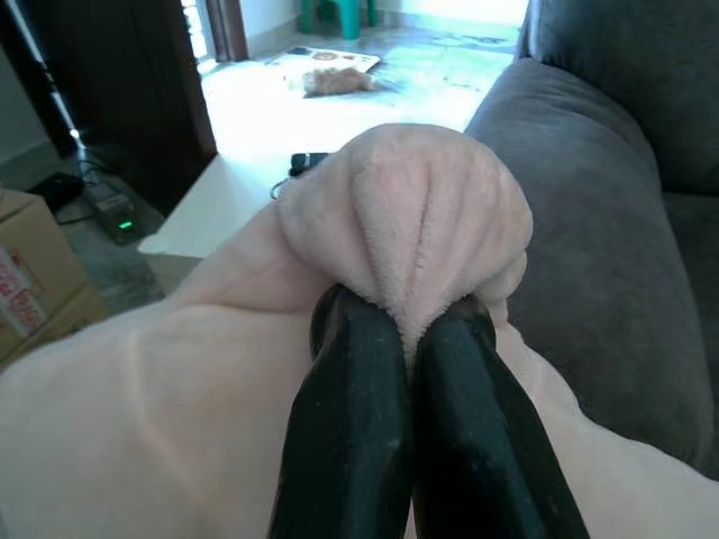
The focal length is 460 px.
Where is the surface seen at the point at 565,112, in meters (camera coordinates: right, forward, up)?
(0.260, 0.589, 0.200)

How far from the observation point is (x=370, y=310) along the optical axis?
0.246 ft

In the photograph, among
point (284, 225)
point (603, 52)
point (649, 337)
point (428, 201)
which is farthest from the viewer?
point (603, 52)

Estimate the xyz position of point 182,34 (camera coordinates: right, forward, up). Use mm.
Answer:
(-331, 824, 423)

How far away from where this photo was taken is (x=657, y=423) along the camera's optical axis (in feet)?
1.028

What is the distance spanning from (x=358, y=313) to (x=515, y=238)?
4.5cm

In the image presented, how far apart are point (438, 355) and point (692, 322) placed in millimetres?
418

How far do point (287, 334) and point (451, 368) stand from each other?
2.47 inches

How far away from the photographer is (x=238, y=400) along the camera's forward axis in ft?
0.370

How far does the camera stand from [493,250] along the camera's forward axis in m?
0.093

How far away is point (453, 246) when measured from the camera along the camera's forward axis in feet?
0.269

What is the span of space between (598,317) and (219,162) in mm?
813

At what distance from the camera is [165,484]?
0.106 metres

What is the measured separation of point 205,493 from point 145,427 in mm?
22

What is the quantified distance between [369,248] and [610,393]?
29.9 centimetres

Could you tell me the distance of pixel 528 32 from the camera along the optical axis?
30.31 inches

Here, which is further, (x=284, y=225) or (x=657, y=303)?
(x=657, y=303)

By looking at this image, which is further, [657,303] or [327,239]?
[657,303]

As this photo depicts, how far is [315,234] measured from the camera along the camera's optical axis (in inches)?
3.59

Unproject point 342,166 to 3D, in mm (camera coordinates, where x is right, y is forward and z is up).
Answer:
(-5, 92, 20)

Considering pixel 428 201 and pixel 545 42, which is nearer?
pixel 428 201

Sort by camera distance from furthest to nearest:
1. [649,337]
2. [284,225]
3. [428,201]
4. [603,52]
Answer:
[603,52] → [649,337] → [284,225] → [428,201]

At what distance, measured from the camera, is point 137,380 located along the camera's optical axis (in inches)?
4.51
